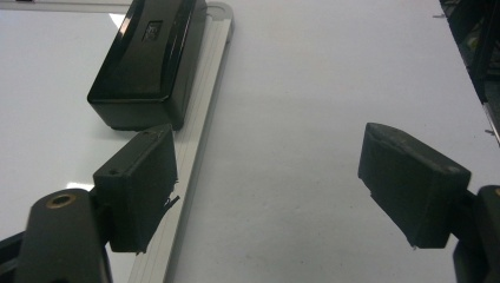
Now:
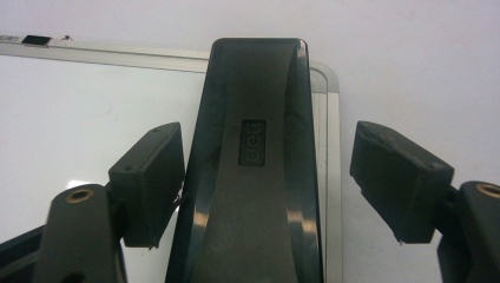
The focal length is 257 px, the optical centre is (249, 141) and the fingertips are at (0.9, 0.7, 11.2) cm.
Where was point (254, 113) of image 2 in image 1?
[156, 18]
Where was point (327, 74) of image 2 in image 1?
[225, 8]
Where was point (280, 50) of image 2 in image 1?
out of view
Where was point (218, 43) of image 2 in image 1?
out of view
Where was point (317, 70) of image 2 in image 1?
[219, 6]
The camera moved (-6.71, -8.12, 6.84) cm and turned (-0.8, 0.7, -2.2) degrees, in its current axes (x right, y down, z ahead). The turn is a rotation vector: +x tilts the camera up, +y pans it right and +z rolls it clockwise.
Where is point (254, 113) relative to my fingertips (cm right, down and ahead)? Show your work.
In image 1: (156, 18)
Lens distortion: small
Without the rotation = (156, 18) rotated by (0.8, -0.7, 2.2) degrees = (157, 9)
Shift in y = 9 - 113 = -104 px
Pixels from centre = 9 - 141 = -132 px
Depth = (focal length × move down - pixels from centre × move ahead) / shift = (257 × (-8.12) - (-132) × 6.84) / (-104) = (-2086.84 - (-902.88)) / (-104) = -1183.96 / (-104) = 11.4 cm
Right of the camera = (x - centre x) × depth / focal length = (254 - 249) × 11.4 / 257 = 0.2 cm
Down from the camera = (y - centre y) × depth / focal length = (113 - 141) × 11.4 / 257 = -1.2 cm
From the fingertips = (right, down, depth) - fingertips = (0.2, -1.2, 11.4) - (0.9, 0.7, 11.2) = (-0.7, -1.9, 0.2) cm
Between the fingers? maybe
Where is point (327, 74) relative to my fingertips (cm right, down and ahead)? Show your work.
In image 1: (225, 8)
Lens distortion: small
Without the rotation = (225, 8) rotated by (0.8, -0.7, 2.2) degrees = (227, 2)
Shift in x = 227 - 327 = -100 px
Pixels from centre = 227 - 249 = -22 px
Depth = (focal length × move right - pixels from centre × move ahead) / shift = (257 × (-6.71) - (-22) × 6.84) / (-100) = (-1724.47 - (-150.48)) / (-100) = -1573.99 / (-100) = 15.7 cm
Right of the camera = (x - centre x) × depth / focal length = (327 - 249) × 15.7 / 257 = 4.8 cm
Down from the camera = (y - centre y) × depth / focal length = (74 - 141) × 15.7 / 257 = -4.1 cm
From the fingertips = (right, down, depth) - fingertips = (4.8, -4.1, 15.7) - (0.9, 0.7, 11.2) = (3.9, -4.8, 4.5) cm
Between the fingers? no
